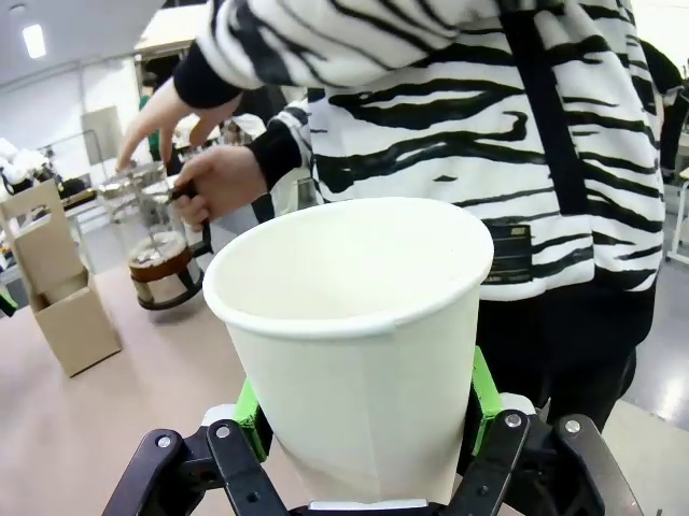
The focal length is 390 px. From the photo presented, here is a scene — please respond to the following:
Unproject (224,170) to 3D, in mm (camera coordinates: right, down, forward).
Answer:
(-140, -112, 433)

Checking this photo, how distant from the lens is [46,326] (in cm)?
35.6

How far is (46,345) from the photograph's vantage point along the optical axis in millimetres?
459

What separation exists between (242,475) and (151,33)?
21.823 feet

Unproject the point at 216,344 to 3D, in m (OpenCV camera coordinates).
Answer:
(-0.141, 0.086, 0.412)

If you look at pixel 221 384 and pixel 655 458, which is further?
pixel 655 458

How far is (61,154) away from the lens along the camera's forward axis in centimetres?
457.7

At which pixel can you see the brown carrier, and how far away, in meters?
(64, 284), 0.437 meters

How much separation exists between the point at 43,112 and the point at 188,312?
6.10 meters

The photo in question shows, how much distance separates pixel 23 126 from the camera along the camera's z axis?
4024 millimetres

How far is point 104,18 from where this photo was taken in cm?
307.9

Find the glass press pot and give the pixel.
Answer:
[163,261]

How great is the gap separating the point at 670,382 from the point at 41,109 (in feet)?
23.27

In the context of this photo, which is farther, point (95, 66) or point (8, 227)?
point (95, 66)

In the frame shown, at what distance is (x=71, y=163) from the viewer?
15.458 ft

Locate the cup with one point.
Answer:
[361, 344]

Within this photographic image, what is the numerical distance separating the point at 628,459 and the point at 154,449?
139.1 cm

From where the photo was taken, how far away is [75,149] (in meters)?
4.72

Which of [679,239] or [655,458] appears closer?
[655,458]

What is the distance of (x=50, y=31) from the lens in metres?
2.69
